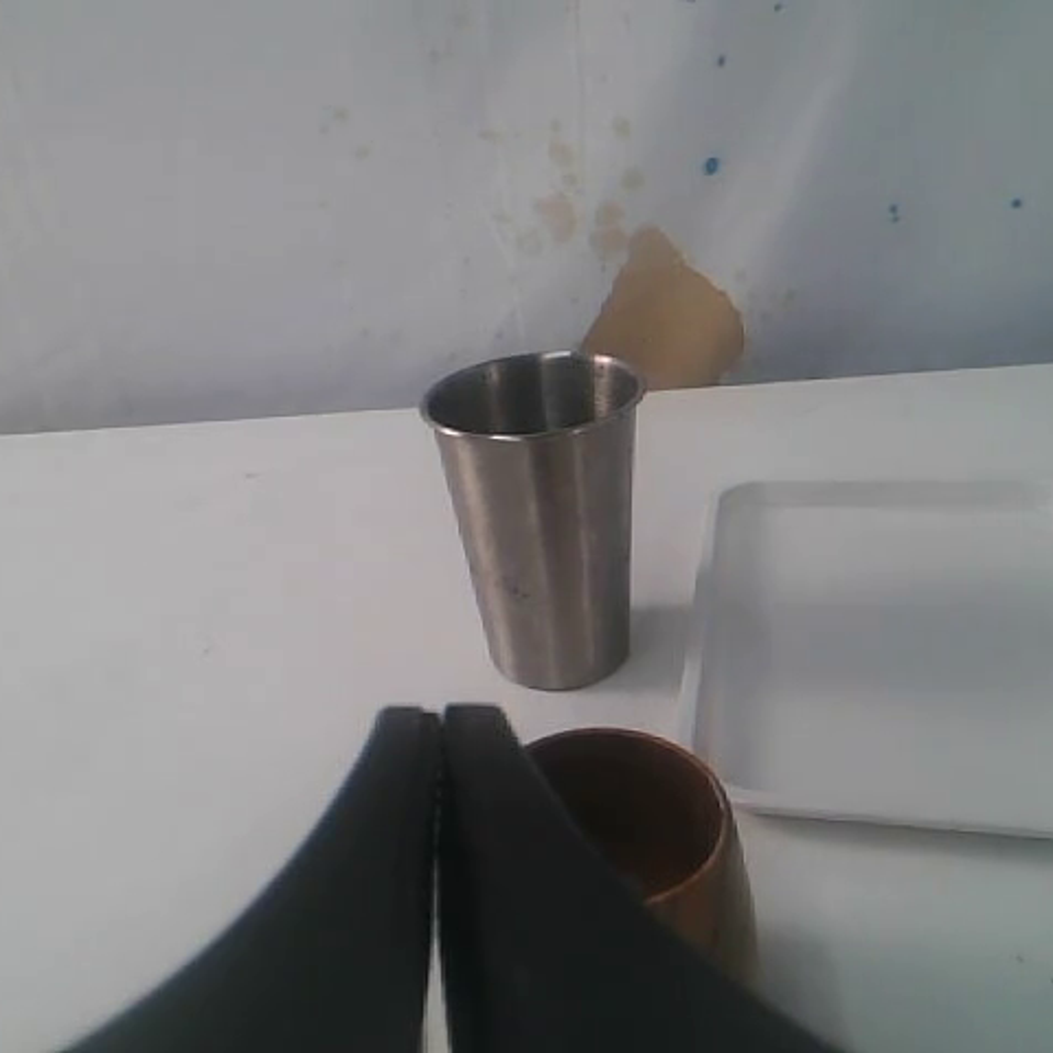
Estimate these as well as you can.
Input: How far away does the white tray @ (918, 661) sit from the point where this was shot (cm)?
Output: 41.8 cm
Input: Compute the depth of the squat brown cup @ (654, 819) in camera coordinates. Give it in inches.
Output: 11.5 in
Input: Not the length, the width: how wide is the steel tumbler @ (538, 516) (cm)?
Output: 6.6 cm
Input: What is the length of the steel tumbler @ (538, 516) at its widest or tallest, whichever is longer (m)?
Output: 0.136 m
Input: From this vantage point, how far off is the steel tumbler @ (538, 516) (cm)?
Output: 38.2 cm
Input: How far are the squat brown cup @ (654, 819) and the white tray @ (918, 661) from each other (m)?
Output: 0.181 m
